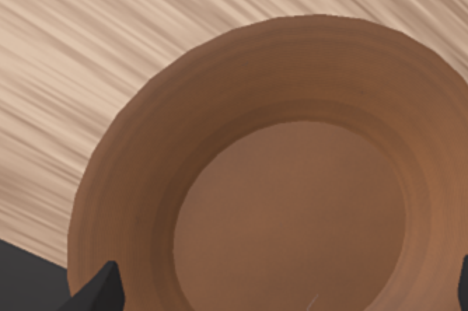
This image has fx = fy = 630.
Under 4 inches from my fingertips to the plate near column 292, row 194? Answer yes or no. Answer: yes
